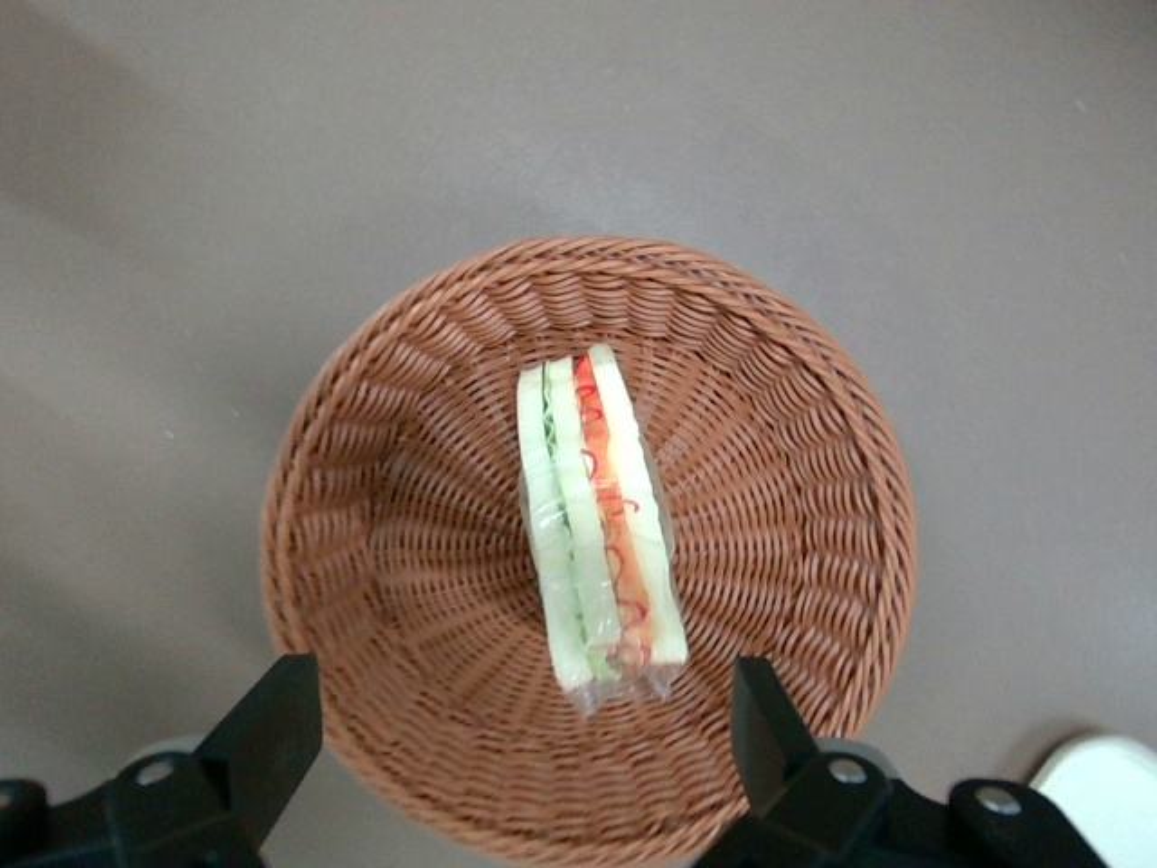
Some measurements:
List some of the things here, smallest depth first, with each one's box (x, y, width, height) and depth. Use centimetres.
- wrapped sandwich: [517, 345, 172, 369]; 25.7 cm
- brown wicker basket: [262, 237, 653, 627]; 35.0 cm
- white round object: [1030, 736, 127, 132]; 38.2 cm

